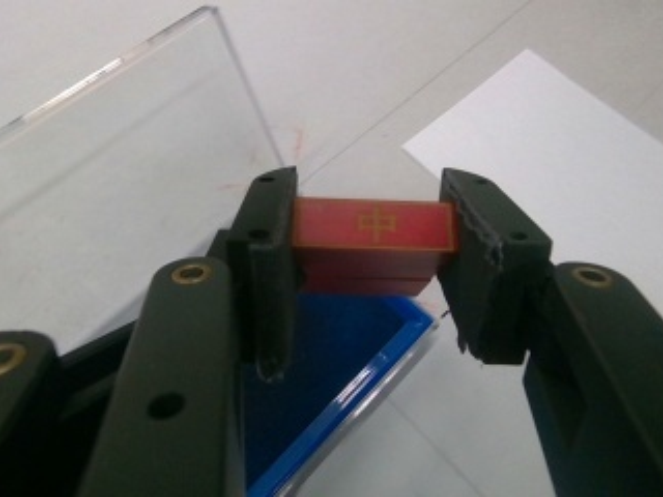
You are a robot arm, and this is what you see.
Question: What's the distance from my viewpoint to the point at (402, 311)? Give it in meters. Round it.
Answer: 0.18 m

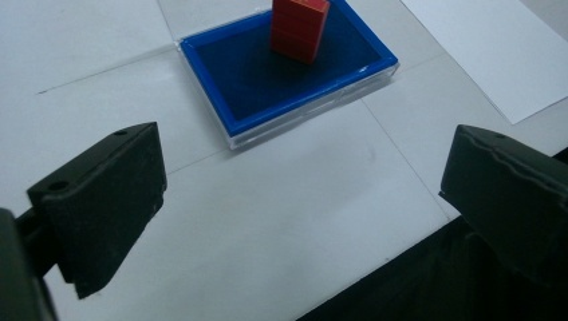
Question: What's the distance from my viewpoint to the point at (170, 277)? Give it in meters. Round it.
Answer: 0.15 m

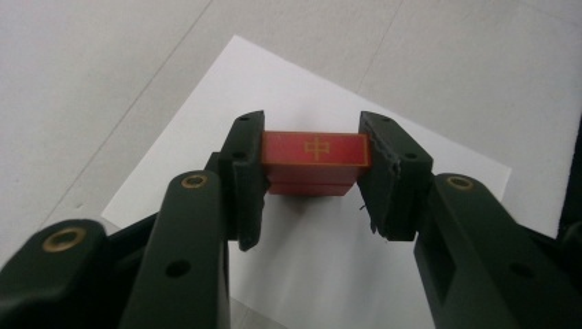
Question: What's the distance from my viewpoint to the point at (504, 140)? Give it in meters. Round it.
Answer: 0.14 m

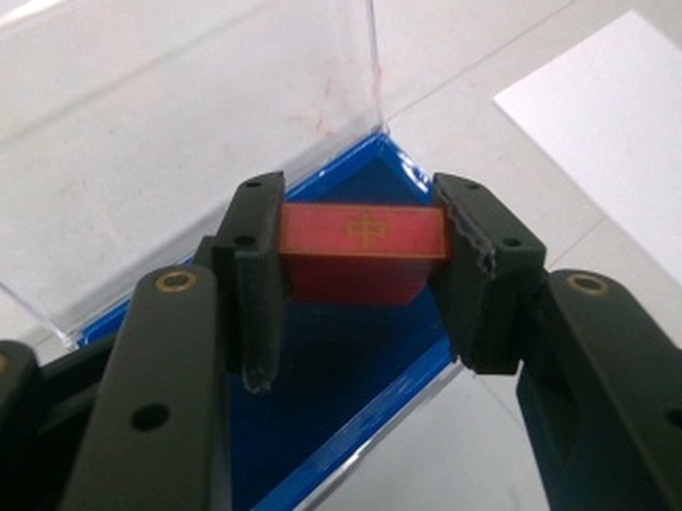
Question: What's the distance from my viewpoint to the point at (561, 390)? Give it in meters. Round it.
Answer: 0.08 m

